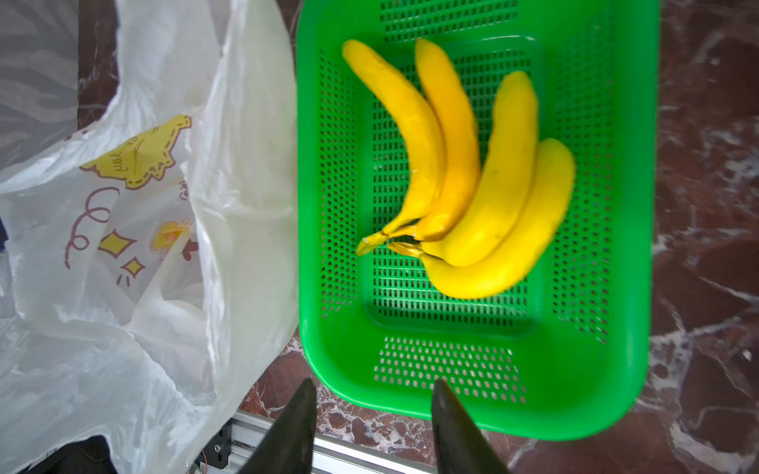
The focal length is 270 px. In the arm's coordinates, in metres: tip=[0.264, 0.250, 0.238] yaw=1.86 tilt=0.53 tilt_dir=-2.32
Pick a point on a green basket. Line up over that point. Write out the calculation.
Green basket: at (539, 352)
Spot straight below the gripper: (426, 283)
Gap right in the picture ≈ 0.108 m
Gap up in the picture ≈ -0.051 m
Picture right, in the arm's axes = (cos(yaw), sin(yaw)) = (cos(1.86), sin(1.86)) = (-0.285, 0.958)
Picture up, in the arm's axes = (-sin(yaw), cos(yaw)) = (-0.958, -0.285)
Move = gap right * picture right + gap up * picture up = 0.108 * (-0.285, 0.958) + (-0.051) * (-0.958, -0.285) = (0.018, 0.118) m
Goal = tip + move = (0.264, 0.250) + (0.018, 0.118) = (0.282, 0.368) m
Length of the move = sqrt(0.018^2 + 0.118^2) = 0.119 m
Lined up to begin with (within 0.02 m)? 0.119 >= 0.02, so no
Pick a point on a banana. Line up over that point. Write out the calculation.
Banana: at (486, 279)
Spot straight below the gripper: (426, 283)
Gap right in the picture ≈ 0.054 m
Gap up in the picture ≈ 0.020 m
Picture right, in the arm's axes = (cos(yaw), sin(yaw)) = (cos(1.86), sin(1.86)) = (-0.285, 0.958)
Picture up, in the arm's axes = (-sin(yaw), cos(yaw)) = (-0.958, -0.285)
Move = gap right * picture right + gap up * picture up = 0.054 * (-0.285, 0.958) + 0.020 * (-0.958, -0.285) = (-0.035, 0.046) m
Goal = tip + move = (0.264, 0.250) + (-0.035, 0.046) = (0.229, 0.296) m
Length of the move = sqrt((-0.035)^2 + 0.046^2) = 0.058 m
Lined up to begin with (within 0.02 m)? 0.058 >= 0.02, so no
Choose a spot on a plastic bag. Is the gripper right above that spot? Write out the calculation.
Plastic bag: at (83, 330)
Spot straight below the gripper: (426, 283)
Gap right in the picture ≈ -0.230 m
Gap up in the picture ≈ -0.015 m
Picture right, in the arm's axes = (cos(yaw), sin(yaw)) = (cos(1.86), sin(1.86)) = (-0.285, 0.958)
Picture up, in the arm's axes = (-sin(yaw), cos(yaw)) = (-0.958, -0.285)
Move = gap right * picture right + gap up * picture up = -0.230 * (-0.285, 0.958) + (-0.015) * (-0.958, -0.285) = (0.080, -0.216) m
Goal = tip + move = (0.264, 0.250) + (0.080, -0.216) = (0.344, 0.034) m
Length of the move = sqrt(0.080^2 + (-0.216)^2) = 0.230 m
Lined up (within 0.02 m)? 0.230 >= 0.02, so no
